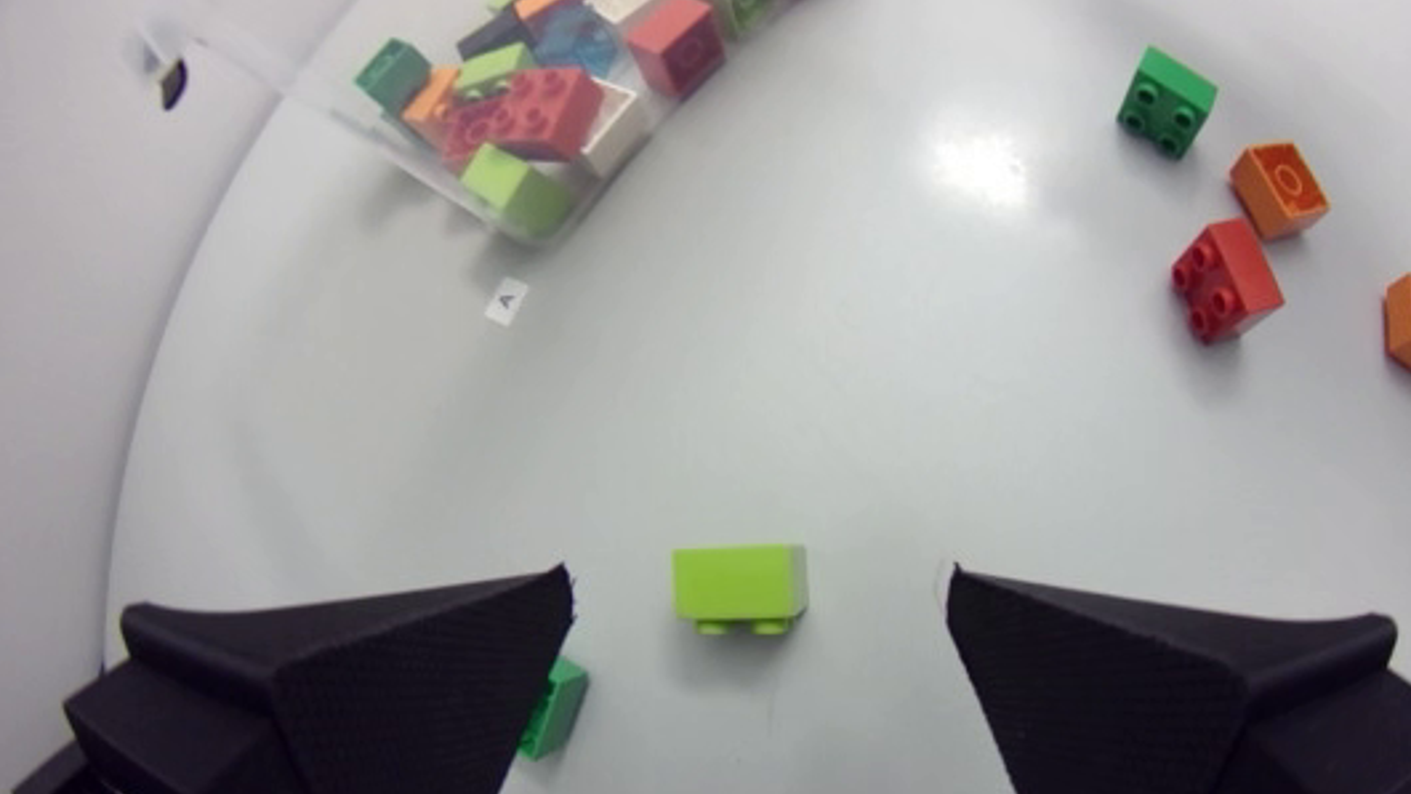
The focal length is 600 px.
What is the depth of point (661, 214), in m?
0.214
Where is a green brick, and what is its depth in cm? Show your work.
Position in the image: (738, 582)
Edges: (674, 588), (805, 588)
Span in the image = 805 - 674 = 131 px
Actual span ≈ 3.4 cm
Distance = focal length × actual span / span in the image = 600 × 3.4 / 131 = 15.6 cm
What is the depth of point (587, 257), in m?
0.217
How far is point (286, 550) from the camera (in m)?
0.227
